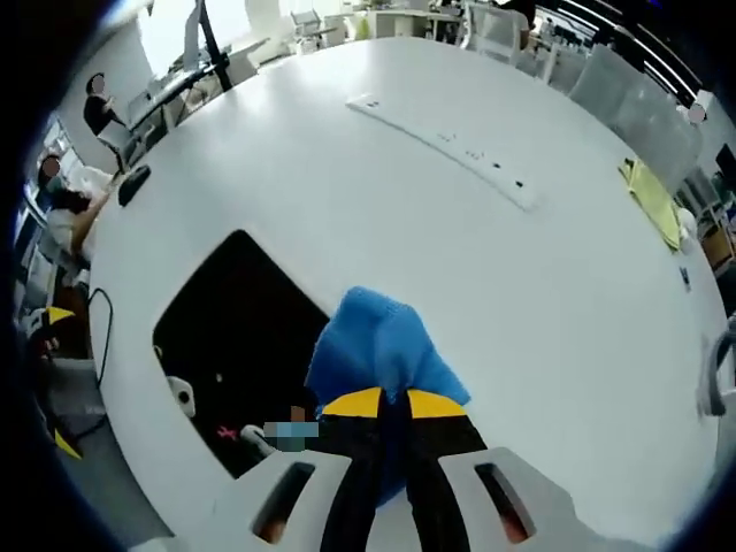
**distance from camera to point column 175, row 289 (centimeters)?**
18.3

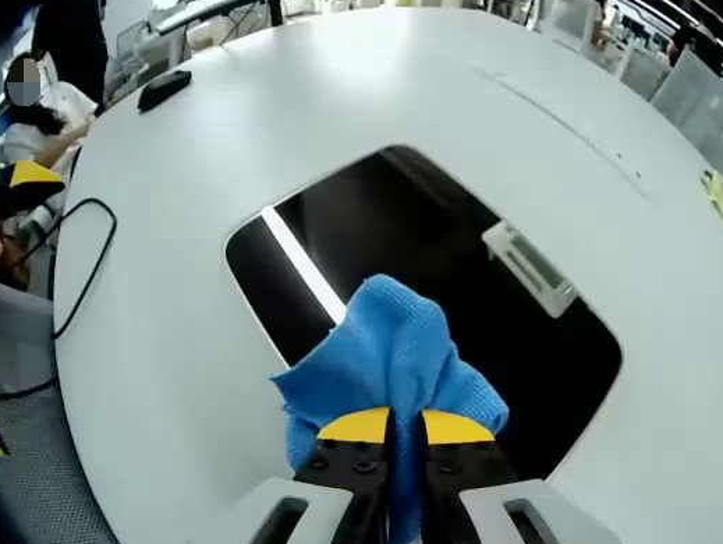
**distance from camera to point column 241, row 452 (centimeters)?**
11.9

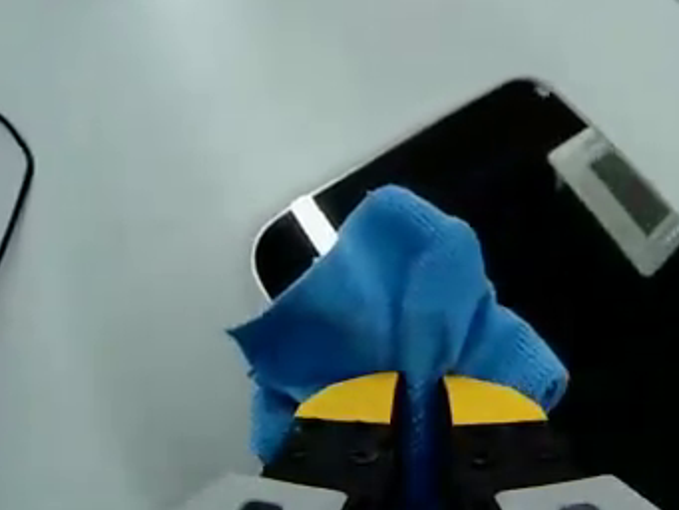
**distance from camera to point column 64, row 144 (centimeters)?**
18.5

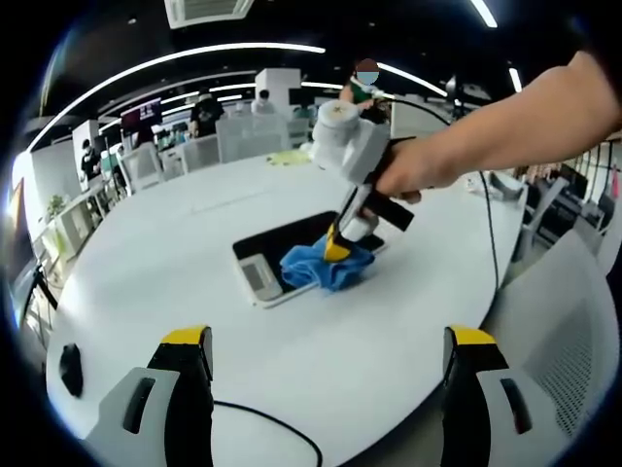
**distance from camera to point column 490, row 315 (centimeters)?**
20.3

